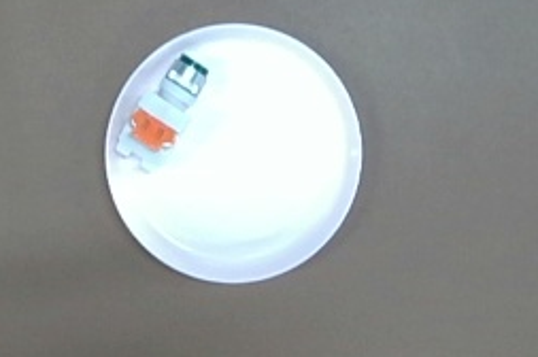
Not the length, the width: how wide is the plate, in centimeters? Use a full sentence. The plate measures 18.4 centimetres across.
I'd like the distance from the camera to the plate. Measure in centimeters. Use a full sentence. The image puts the plate at a depth of 60.7 centimetres.
